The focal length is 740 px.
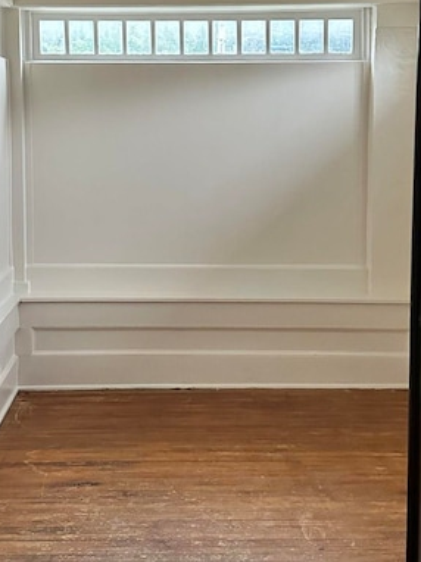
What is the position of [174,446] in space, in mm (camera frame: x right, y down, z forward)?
(-185, 813, 3776)

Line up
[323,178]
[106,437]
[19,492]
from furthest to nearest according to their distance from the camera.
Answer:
[323,178] > [106,437] > [19,492]

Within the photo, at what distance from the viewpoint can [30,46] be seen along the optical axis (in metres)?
4.34

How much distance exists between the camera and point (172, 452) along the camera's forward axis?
3.71 meters

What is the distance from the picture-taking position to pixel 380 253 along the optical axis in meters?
4.59

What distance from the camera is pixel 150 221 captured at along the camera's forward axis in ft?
15.0

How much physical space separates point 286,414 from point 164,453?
2.79ft

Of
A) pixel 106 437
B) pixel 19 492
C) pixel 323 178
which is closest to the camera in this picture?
pixel 19 492

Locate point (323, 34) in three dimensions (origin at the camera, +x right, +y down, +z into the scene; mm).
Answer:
(688, -1511, 4475)

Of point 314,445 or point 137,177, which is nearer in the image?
point 314,445

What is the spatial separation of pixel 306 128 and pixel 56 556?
2850 mm

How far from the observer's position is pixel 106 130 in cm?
445

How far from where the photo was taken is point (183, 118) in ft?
14.7

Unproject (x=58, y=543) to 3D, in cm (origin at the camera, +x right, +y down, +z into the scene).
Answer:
(-58, 98, 287)

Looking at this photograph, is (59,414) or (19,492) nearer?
(19,492)

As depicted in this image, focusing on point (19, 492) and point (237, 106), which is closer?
point (19, 492)

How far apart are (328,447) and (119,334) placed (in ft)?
4.74

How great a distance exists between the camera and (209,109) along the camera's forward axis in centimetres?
449

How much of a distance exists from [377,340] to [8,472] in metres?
2.34

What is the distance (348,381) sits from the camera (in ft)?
15.3

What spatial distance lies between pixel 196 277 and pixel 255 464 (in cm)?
141

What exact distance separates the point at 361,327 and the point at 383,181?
0.89m

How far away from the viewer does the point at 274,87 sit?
448cm
